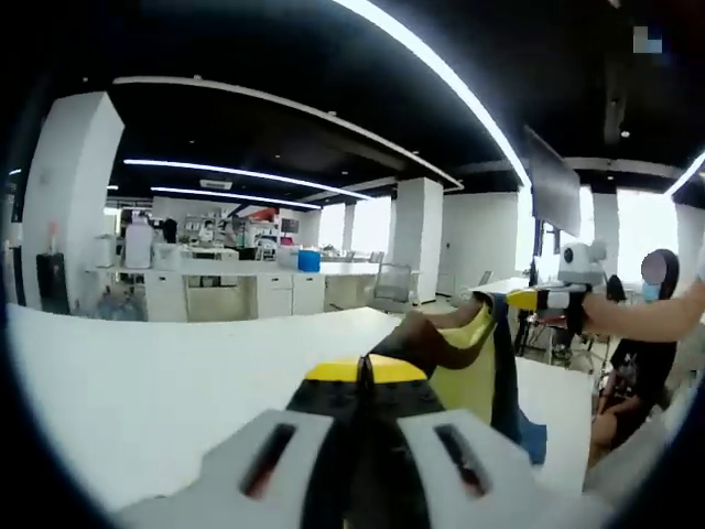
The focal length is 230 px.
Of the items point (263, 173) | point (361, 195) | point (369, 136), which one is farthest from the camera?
point (361, 195)

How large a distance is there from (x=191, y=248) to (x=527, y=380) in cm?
549.7

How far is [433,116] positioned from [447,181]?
2441 millimetres

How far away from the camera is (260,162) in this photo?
4156 mm

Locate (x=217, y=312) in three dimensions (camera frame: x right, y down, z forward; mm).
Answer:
(-2049, 773, 2784)

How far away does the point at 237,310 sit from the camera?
304.8 cm

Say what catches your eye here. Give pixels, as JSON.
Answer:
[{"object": "white worktop", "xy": [154, 386]}, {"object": "seated person", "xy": [638, 364]}]

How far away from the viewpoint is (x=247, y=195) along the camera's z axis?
5.632m

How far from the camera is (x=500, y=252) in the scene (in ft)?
14.376

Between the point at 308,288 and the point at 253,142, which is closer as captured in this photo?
the point at 308,288

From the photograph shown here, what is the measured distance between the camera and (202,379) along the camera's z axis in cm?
42.0

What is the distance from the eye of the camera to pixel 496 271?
443.0cm

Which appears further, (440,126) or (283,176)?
(283,176)

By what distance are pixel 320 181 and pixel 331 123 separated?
2.656 m

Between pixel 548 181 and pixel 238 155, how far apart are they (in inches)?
183.38

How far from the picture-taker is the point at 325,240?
5.946 metres

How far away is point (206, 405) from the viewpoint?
33.9 cm

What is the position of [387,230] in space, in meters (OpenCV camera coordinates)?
(0.630, -0.669, 5.671)
